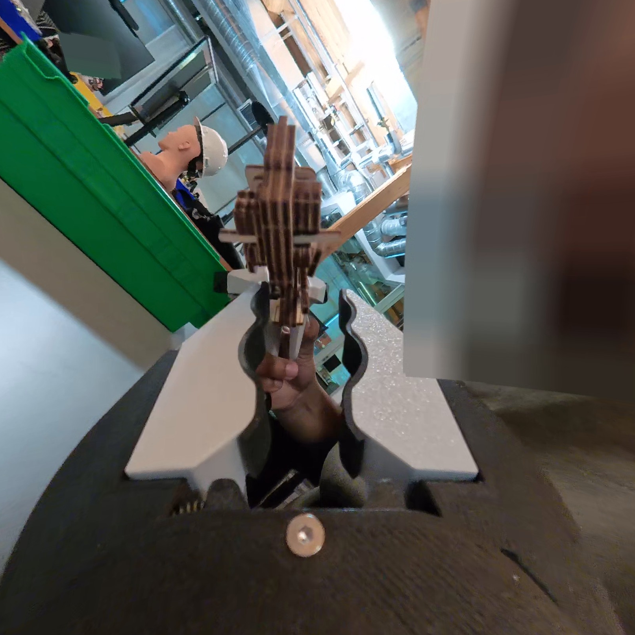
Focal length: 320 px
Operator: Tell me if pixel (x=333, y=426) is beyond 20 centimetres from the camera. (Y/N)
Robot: Y
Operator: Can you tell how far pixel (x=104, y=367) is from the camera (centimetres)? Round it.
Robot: It's about 22 centimetres away.
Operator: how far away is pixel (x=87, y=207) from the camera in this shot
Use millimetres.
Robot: Looks like 313 millimetres.
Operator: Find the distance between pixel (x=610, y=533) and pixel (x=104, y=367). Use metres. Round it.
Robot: Roughly 0.31 metres.
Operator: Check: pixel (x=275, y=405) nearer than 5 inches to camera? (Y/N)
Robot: N
